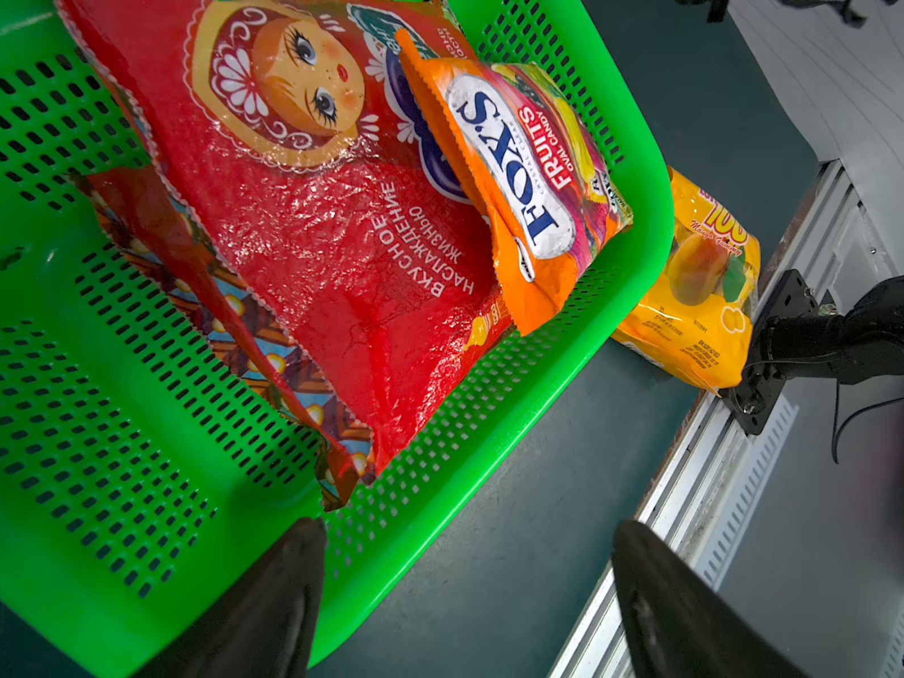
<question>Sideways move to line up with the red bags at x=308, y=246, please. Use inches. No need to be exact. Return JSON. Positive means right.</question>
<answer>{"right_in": -3}</answer>
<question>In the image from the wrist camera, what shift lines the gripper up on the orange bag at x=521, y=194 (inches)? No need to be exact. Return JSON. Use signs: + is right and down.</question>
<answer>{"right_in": 1, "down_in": -2}</answer>
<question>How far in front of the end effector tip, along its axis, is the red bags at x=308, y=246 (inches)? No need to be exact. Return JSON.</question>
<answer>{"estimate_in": 4}</answer>
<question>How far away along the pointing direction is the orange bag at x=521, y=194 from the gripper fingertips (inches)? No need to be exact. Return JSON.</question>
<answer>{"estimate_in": 6}</answer>
